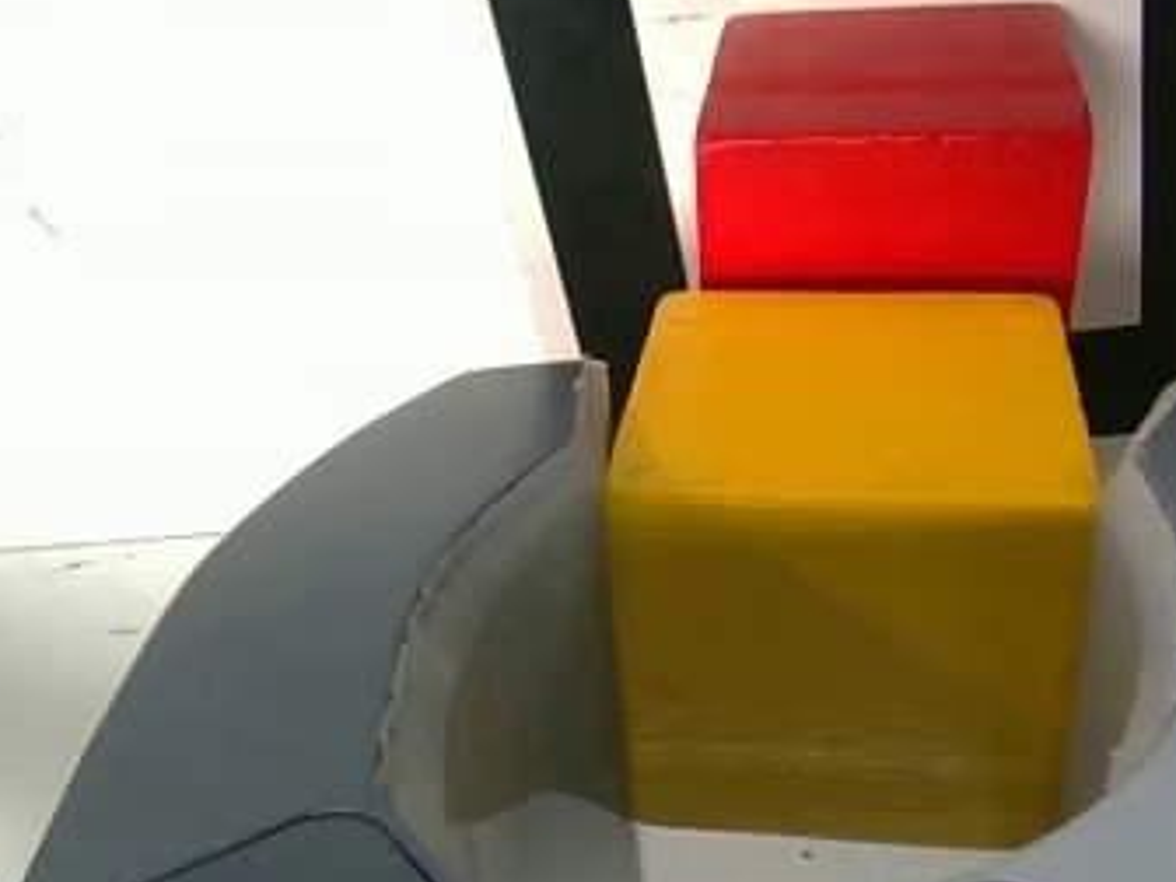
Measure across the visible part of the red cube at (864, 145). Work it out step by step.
True span ~ 3.9 cm
Endpoints: (699, 132), (1090, 163)
Span in the image = sqrt((1090 - 699)**2 + (163 - 132)**2) = 392 px
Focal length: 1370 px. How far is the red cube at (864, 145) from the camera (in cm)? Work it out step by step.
Depth = focal length * true span / span in the image = 1370 * 3.9 / 392 = 13.6 cm
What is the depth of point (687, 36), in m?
0.17
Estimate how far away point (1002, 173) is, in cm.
13.8
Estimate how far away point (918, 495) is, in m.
0.11
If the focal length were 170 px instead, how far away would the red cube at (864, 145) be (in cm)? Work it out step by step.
Depth = focal length * true span / span in the image = 170 * 3.9 / 392 = 1.7 cm
